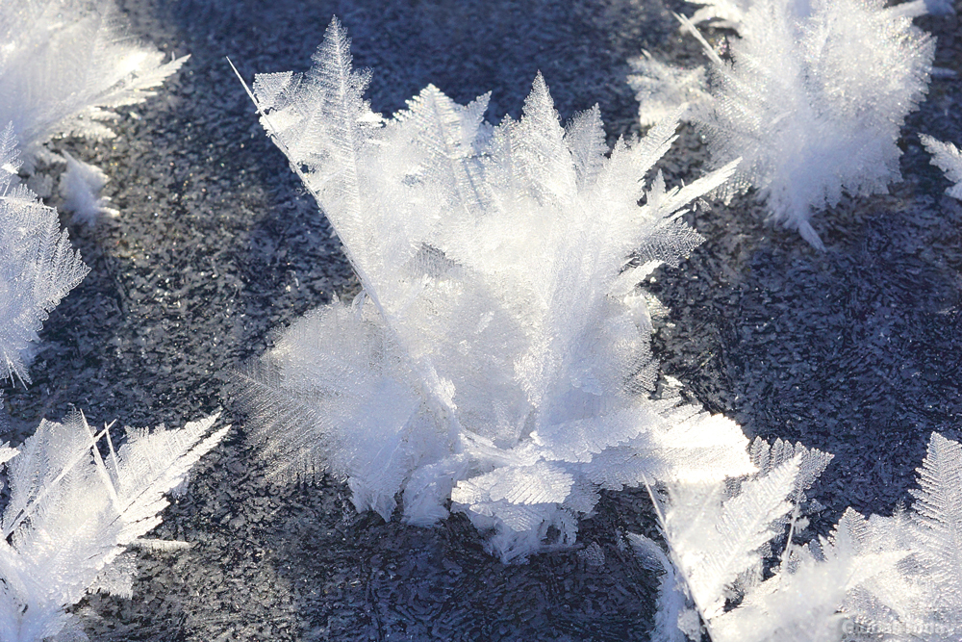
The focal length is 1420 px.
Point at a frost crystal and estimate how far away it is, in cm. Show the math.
Pixel: (478, 309)
Opposite edges: (328, 28), (590, 509)
Size in the image = sqrt((590 - 328)^2 + (509 - 28)^2) = 548 px
Actual size ≈ 4.5 cm
Distance from the camera = focal length * actual size / size in the image = 1420 * 4.5 / 548 = 11.7 cm
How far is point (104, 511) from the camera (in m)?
0.113
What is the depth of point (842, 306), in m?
0.128
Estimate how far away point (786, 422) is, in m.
0.122
